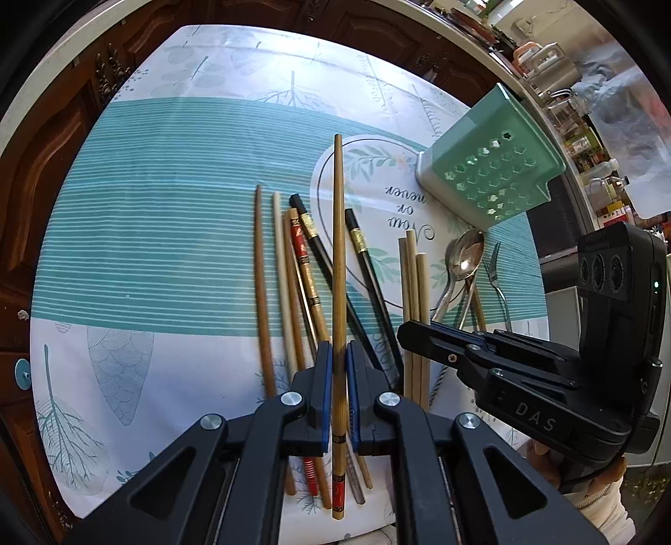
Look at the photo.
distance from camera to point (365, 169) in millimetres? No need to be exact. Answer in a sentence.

It's about 239 millimetres away.

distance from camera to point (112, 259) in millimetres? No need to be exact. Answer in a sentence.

It's about 136 millimetres away.

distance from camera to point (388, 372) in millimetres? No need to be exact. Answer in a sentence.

It's about 200 millimetres away.

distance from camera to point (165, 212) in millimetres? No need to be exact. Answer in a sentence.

It's about 159 millimetres away.

